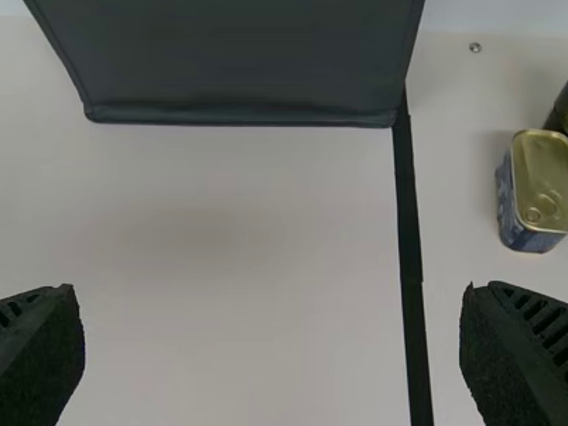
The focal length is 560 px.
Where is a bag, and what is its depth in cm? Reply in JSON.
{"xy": [202, 24], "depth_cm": 41.5}
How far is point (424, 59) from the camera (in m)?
0.576
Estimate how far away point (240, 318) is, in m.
0.449
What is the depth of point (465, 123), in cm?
54.4
